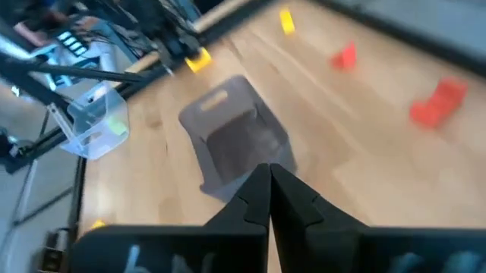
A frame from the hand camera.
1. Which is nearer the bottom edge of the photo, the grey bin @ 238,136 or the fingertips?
The fingertips are closer to the bottom edge than the grey bin @ 238,136.
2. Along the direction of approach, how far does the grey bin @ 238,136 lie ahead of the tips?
Looking down the gripper's axis, the fingertips are behind the grey bin @ 238,136 by 33.5 centimeters.
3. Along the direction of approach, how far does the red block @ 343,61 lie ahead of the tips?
Looking down the gripper's axis, the fingertips are behind the red block @ 343,61 by 37.0 centimeters.
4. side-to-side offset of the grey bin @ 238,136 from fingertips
The left/right displacement of the grey bin @ 238,136 relative to the tool tip is 2.0 centimeters to the left.
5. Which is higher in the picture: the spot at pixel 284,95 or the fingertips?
The spot at pixel 284,95 is higher in the picture.
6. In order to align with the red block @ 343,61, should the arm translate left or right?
To line up with the red block @ 343,61, the gripper must shift right.
